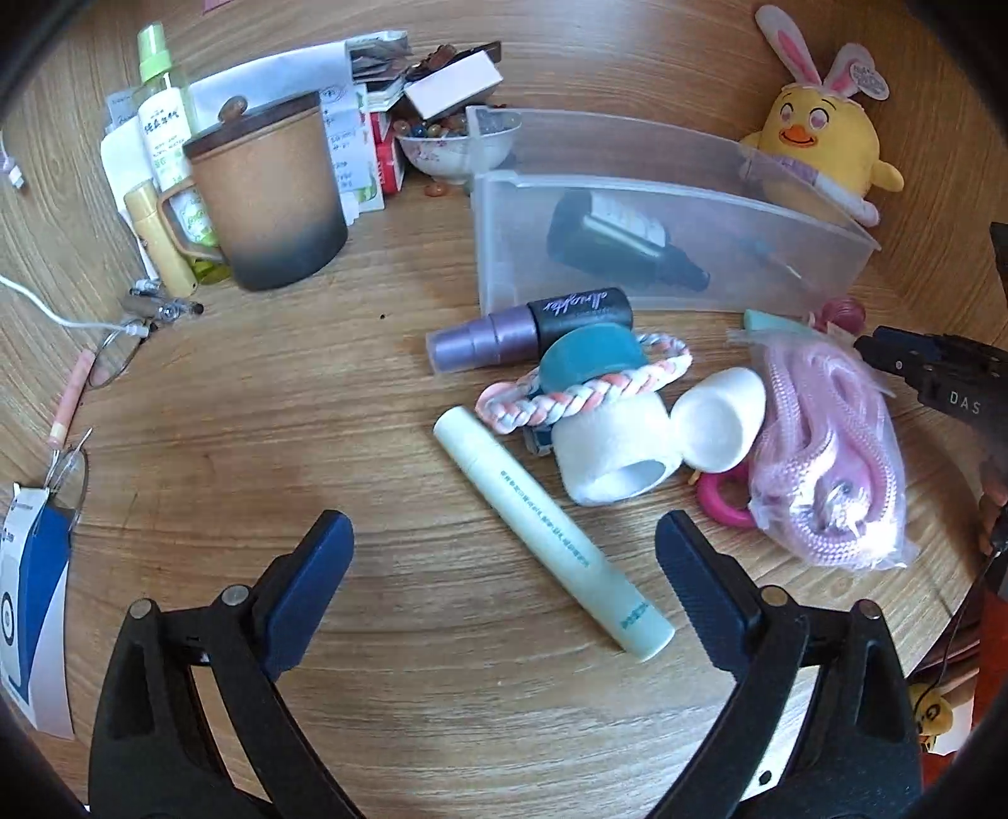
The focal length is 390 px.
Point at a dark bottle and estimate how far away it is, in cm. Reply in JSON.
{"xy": [600, 237], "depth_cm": 15.3}
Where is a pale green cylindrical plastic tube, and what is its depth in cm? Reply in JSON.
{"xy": [561, 547], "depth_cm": 11.2}
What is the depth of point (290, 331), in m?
0.184
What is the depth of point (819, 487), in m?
0.096
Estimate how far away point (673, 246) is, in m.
0.161
